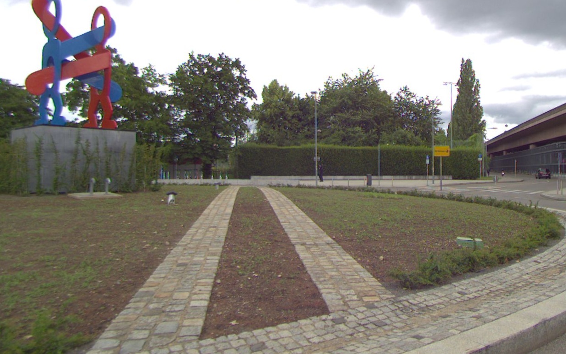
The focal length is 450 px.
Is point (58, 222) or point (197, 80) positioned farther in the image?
point (197, 80)

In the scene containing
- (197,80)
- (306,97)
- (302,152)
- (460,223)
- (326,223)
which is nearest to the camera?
(326,223)

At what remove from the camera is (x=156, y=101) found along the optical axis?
5335cm

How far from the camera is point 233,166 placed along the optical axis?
5786cm

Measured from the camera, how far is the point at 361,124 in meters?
60.8

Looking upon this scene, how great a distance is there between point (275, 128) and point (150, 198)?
51295 mm

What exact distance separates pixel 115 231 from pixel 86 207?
3512 millimetres

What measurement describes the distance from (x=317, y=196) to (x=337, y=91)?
152 ft

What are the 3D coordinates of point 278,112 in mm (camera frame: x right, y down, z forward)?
(-568, -9180, 67352)

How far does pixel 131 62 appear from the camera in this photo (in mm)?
57485

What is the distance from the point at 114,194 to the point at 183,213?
5737mm

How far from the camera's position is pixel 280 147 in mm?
53964

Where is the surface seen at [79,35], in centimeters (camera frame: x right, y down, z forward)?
(-790, -536, 1850)

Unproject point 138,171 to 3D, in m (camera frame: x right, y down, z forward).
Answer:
(-5.61, -0.22, 18.55)

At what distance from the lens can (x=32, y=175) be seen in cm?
1595

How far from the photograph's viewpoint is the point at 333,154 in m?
54.4

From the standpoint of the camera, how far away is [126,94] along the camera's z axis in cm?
5172

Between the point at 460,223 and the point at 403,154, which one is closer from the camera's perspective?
the point at 460,223

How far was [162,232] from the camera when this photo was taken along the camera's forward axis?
8495 millimetres

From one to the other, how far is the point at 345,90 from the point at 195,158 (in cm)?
2193

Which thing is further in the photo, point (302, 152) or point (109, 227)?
point (302, 152)

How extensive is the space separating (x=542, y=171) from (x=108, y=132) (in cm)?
7269

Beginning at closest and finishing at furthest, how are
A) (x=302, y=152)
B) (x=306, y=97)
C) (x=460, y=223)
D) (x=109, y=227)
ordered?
(x=109, y=227) → (x=460, y=223) → (x=302, y=152) → (x=306, y=97)
